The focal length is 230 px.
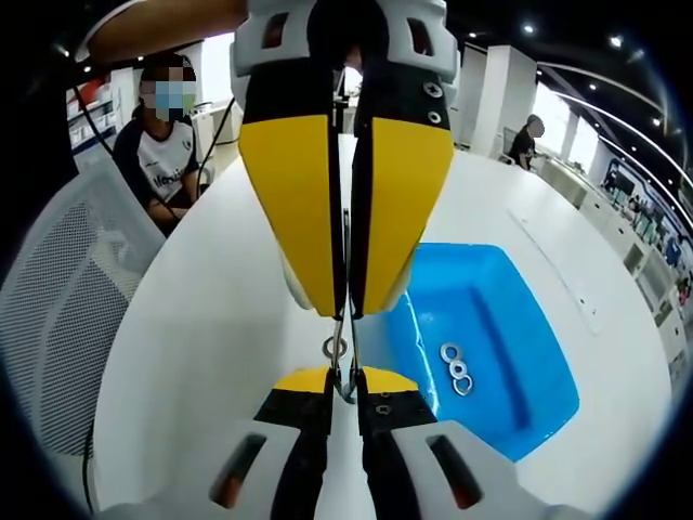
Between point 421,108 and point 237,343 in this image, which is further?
point 237,343

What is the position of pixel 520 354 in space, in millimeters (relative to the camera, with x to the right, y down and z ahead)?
(143, 75, 141)

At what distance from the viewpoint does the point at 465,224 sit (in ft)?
1.01

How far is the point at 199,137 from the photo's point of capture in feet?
7.56

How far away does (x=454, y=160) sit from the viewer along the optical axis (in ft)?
1.86

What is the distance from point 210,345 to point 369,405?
14.3 centimetres

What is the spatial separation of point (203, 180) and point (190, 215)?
798 mm

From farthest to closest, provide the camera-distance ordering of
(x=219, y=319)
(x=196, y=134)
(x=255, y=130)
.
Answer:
1. (x=196, y=134)
2. (x=219, y=319)
3. (x=255, y=130)

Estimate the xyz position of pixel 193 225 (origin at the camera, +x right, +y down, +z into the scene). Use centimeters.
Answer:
(-21.8, -5.4, 26.4)

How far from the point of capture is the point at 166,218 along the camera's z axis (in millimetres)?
583

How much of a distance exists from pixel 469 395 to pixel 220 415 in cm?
17.9

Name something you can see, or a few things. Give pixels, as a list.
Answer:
- tweezers (337, 360)

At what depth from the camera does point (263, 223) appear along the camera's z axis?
272 mm

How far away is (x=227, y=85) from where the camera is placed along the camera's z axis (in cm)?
283.6

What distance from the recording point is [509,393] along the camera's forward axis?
0.13 metres

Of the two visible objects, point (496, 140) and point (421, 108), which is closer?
point (421, 108)

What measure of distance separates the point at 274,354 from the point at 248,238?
0.15 m

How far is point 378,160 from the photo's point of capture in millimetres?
46
